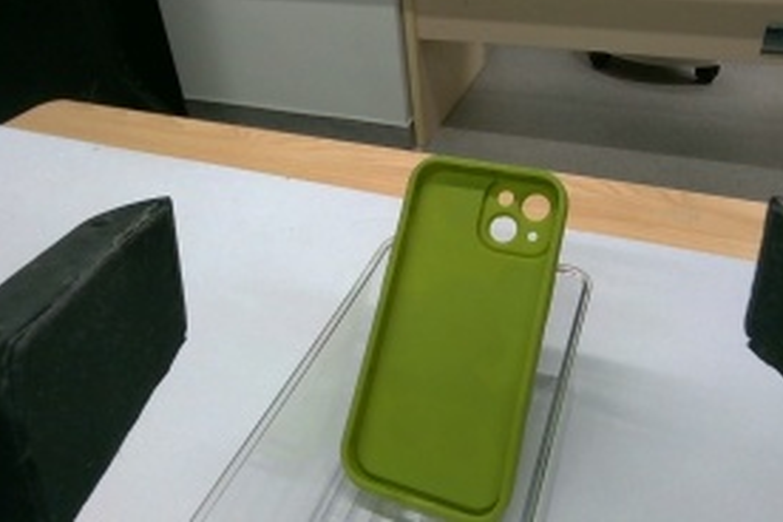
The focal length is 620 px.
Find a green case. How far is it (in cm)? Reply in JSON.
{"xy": [435, 429], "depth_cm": 26.5}
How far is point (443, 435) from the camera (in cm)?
26.4
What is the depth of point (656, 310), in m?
0.345
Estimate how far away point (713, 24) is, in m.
1.267
